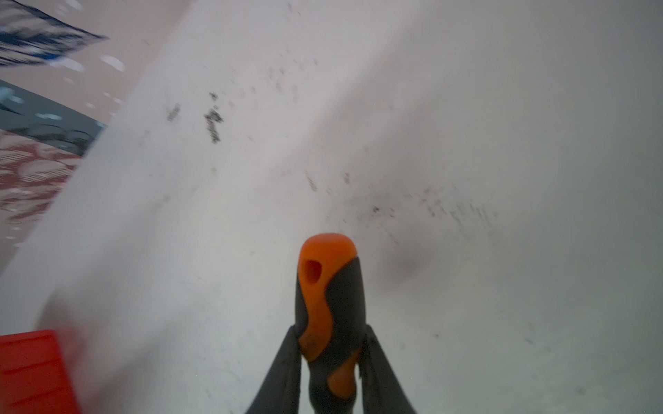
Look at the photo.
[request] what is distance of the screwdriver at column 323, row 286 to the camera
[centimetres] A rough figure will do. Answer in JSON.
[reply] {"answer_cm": 7}
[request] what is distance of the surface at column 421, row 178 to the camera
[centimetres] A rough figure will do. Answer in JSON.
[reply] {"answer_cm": 16}
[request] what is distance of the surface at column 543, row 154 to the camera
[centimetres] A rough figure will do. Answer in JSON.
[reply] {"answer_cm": 13}
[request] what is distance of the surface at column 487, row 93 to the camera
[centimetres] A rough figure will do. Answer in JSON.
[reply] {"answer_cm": 15}
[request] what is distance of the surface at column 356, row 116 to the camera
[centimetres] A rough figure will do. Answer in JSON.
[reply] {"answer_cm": 19}
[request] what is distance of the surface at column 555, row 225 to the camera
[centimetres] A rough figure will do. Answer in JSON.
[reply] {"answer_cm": 13}
